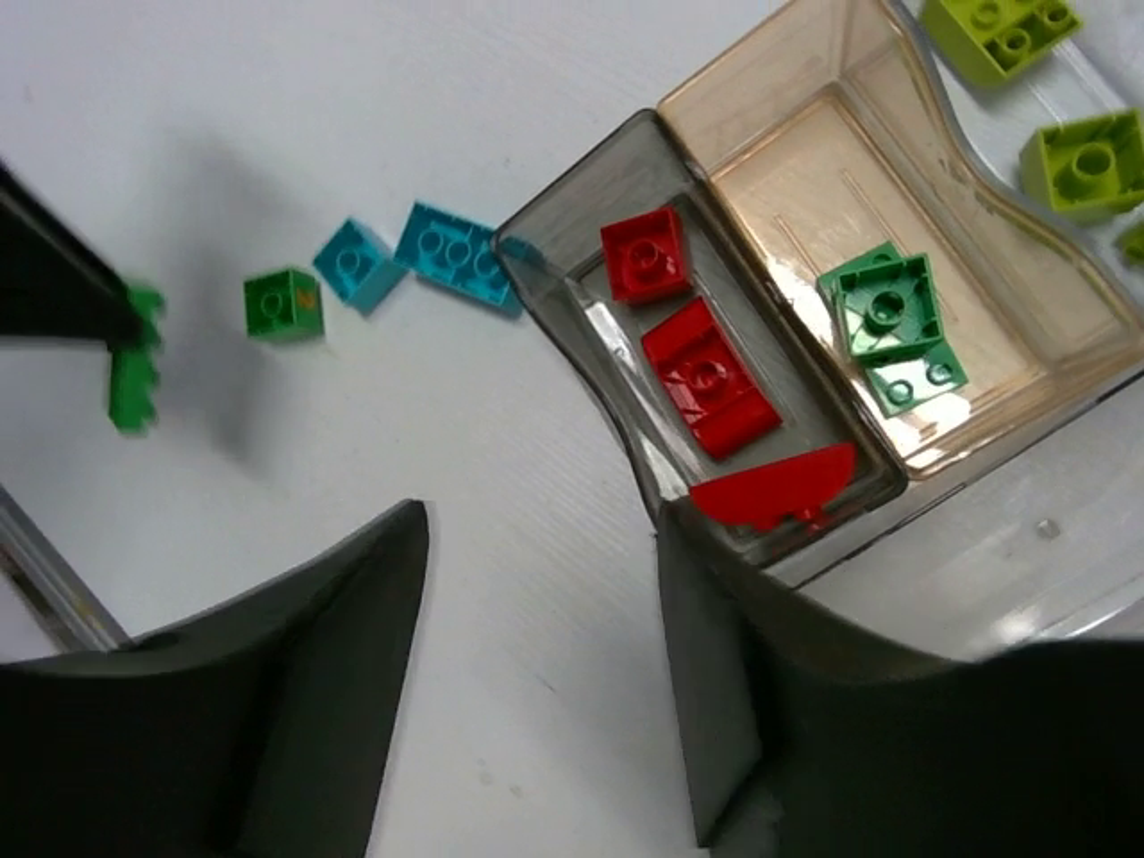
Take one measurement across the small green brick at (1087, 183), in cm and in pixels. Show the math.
Real span ≈ 3.7 cm
Endpoints: (1074, 121), (1096, 223)
Span in the image = √((1096 - 1074)² + (223 - 121)²) = 104 px
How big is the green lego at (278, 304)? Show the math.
Real span ≈ 3.9 cm
Endpoints: (245, 308), (320, 301)
Span in the image = √((320 - 245)² + (308 - 301)²) = 75 px
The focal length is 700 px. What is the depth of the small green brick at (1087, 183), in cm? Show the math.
Distance = focal length · real span / span in the image = 700 · 3.7 / 104 = 24.9 cm
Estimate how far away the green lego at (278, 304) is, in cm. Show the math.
Distance = focal length · real span / span in the image = 700 · 3.9 / 75 = 36.4 cm
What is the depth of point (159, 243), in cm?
41.0
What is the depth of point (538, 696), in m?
0.324
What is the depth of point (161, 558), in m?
0.399
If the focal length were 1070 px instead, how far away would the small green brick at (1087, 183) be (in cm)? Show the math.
Distance = focal length · real span / span in the image = 1070 · 3.7 / 104 = 38.1 cm
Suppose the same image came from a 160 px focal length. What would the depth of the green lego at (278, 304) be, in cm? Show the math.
Distance = focal length · real span / span in the image = 160 · 3.9 / 75 = 8.3 cm
